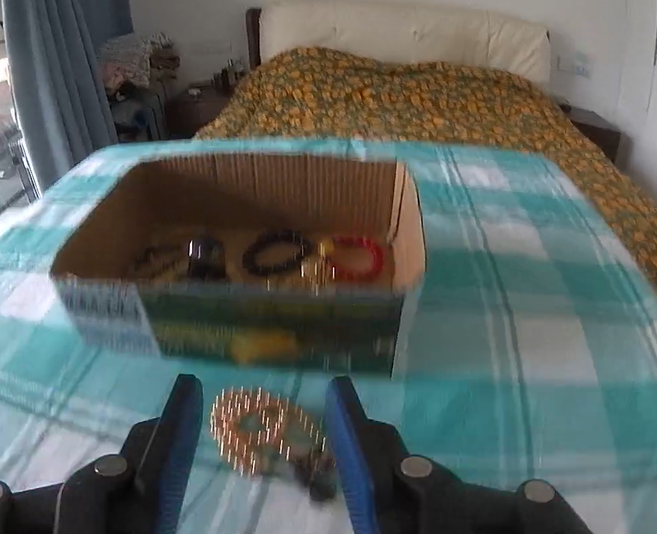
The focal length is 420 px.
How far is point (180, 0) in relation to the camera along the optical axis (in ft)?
6.80

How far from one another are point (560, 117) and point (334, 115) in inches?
46.30

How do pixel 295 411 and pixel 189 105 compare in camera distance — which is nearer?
pixel 295 411

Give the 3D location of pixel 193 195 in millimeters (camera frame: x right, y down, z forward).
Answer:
(-148, -81, 446)

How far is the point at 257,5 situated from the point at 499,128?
1.51 m

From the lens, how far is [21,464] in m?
0.22

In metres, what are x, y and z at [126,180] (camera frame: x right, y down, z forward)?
(-0.214, -0.094, 0.406)

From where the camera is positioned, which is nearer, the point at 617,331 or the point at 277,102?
the point at 617,331

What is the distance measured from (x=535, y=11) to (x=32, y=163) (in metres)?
2.80

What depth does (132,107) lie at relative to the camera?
1993 millimetres

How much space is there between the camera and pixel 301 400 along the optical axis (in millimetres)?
297

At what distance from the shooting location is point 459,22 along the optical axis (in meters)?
1.92

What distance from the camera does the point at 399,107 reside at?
1.85m

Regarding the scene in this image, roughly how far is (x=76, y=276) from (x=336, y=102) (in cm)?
173.8

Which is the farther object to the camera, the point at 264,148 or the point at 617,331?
the point at 264,148

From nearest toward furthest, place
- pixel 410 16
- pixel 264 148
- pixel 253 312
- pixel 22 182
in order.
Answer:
pixel 253 312 → pixel 264 148 → pixel 22 182 → pixel 410 16

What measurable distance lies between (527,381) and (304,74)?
1.94 meters

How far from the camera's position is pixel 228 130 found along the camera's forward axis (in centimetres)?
163.6

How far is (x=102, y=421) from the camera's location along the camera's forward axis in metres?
0.27

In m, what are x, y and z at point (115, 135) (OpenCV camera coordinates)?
(-1.053, -0.677, 1.856)

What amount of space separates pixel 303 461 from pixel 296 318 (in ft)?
0.31

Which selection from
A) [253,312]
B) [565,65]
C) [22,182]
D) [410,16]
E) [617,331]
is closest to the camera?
[253,312]

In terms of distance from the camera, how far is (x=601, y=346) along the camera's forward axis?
1.087 ft
